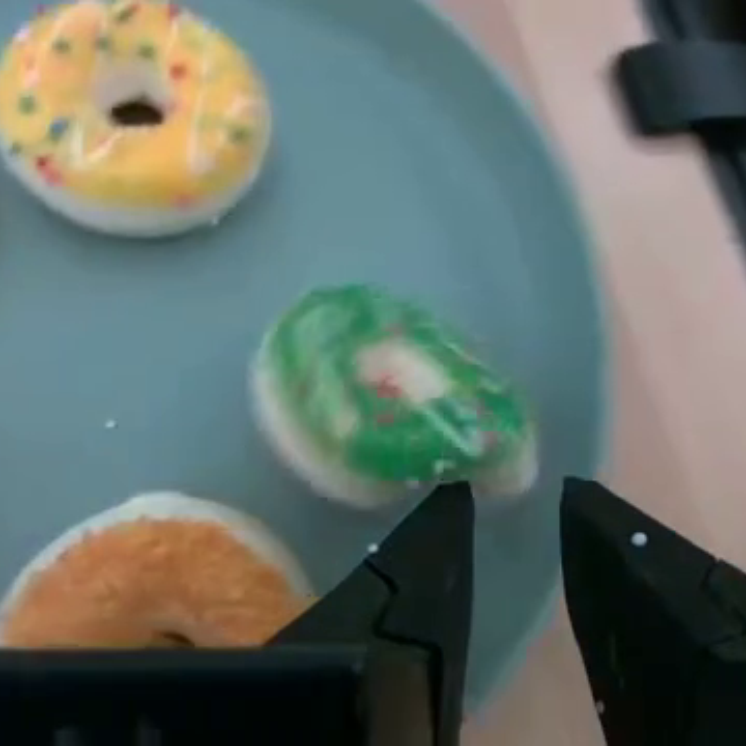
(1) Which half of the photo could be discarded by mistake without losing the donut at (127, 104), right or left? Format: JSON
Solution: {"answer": "right"}
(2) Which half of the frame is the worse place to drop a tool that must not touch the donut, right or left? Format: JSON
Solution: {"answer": "left"}
